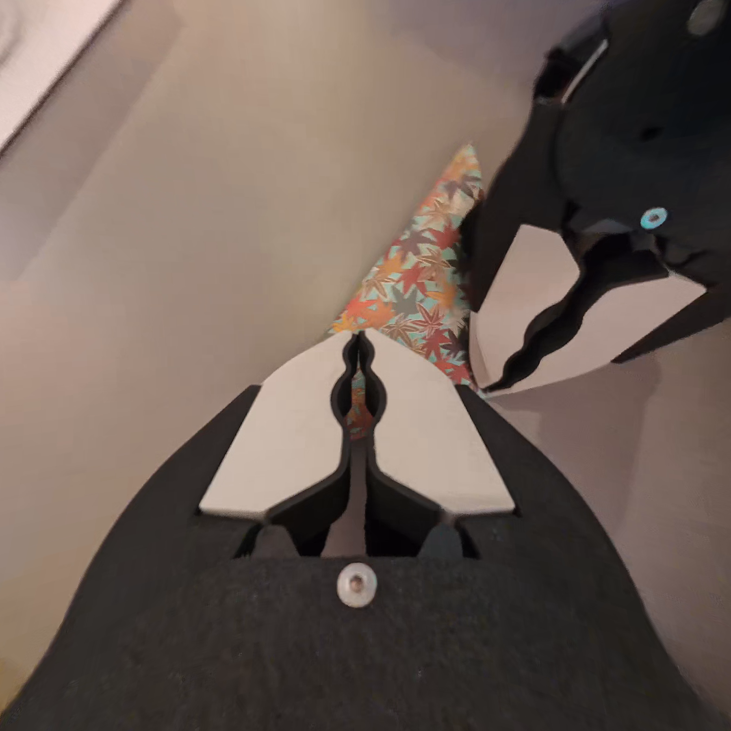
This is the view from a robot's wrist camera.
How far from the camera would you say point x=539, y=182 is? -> approx. 0.101 m
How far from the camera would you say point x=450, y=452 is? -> approx. 0.076 m
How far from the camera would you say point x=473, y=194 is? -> approx. 0.183 m
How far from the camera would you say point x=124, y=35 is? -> approx. 0.227 m
